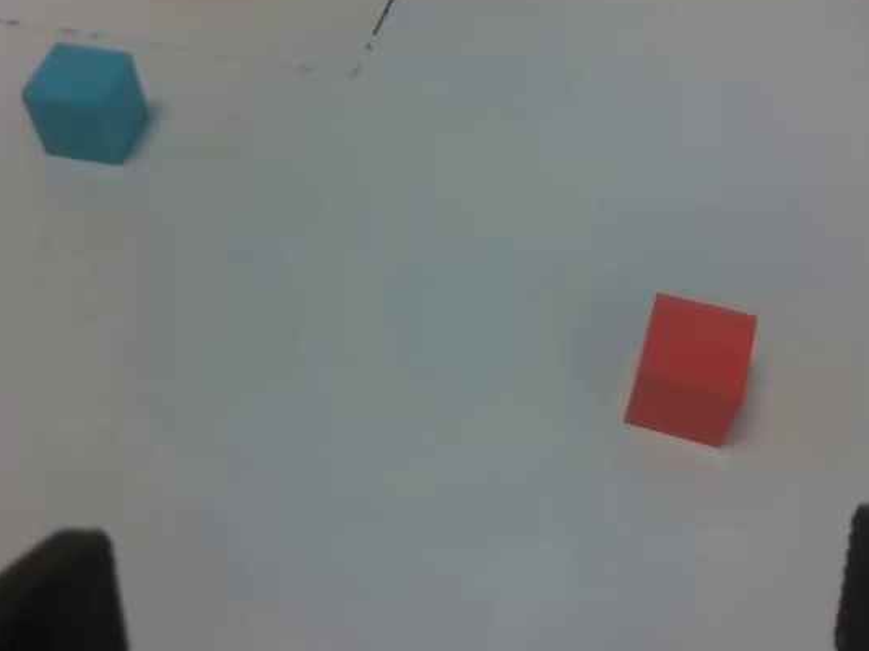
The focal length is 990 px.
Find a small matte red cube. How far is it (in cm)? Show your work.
Position in the image: (692, 372)
Edges: (677, 435), (710, 306)
Apparent span = sqrt((710 - 677)^2 + (435 - 306)^2) = 133 px
True span: about 5.5 cm
Distance = focal length * true span / apparent span = 990 * 5.5 / 133 = 40.9 cm
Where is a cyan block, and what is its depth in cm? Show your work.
Position in the image: (83, 96)
Edges: (23, 94), (148, 112)
Apparent span = sqrt((148 - 23)^2 + (112 - 94)^2) = 126 px
True span: about 6.3 cm
Distance = focal length * true span / apparent span = 990 * 6.3 / 126 = 49.5 cm
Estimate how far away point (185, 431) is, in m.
0.413
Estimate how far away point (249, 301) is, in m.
0.457
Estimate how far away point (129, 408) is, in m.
0.419
